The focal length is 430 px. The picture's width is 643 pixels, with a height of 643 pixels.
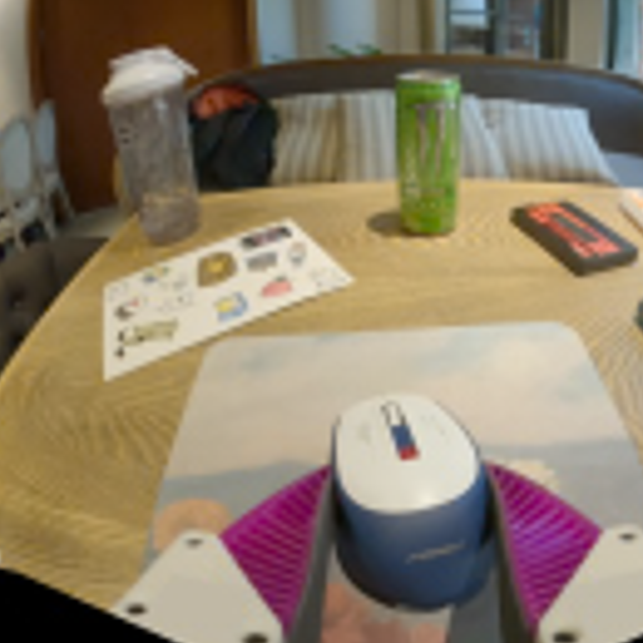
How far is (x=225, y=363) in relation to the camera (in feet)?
0.972

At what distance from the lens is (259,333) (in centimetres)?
31.8

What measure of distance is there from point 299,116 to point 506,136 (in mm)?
642

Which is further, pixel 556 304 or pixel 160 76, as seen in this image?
pixel 160 76

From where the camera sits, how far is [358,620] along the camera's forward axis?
0.151 metres

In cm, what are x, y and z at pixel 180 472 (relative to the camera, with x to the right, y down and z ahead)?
(-8.3, 8.5, 22.7)

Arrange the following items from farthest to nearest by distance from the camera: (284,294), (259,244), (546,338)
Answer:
(259,244) > (284,294) > (546,338)

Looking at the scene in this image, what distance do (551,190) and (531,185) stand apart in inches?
1.11

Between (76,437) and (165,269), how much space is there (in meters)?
0.209

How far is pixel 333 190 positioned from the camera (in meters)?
0.525

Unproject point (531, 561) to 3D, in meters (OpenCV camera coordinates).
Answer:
(0.047, 0.059, 0.083)

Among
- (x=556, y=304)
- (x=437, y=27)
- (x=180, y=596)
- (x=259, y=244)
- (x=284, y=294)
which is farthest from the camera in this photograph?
(x=437, y=27)

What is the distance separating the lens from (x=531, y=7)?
6.183 feet

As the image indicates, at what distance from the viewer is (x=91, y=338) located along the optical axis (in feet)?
1.132

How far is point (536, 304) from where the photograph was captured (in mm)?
298

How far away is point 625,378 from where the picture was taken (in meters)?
0.226

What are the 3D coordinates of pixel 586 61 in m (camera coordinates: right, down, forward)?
(1.377, -1.437, 1.713)

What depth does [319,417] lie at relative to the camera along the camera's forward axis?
246mm

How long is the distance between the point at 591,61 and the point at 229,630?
8.486ft

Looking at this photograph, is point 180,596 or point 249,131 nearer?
point 180,596

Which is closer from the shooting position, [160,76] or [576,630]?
[576,630]

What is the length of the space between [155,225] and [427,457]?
414 millimetres

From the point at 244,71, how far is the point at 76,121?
86.66 inches
